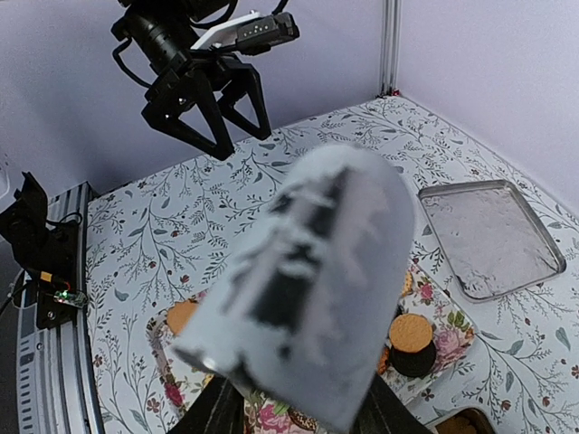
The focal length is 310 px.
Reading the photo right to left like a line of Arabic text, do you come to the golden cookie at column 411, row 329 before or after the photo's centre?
Before
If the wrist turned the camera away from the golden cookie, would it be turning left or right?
Left
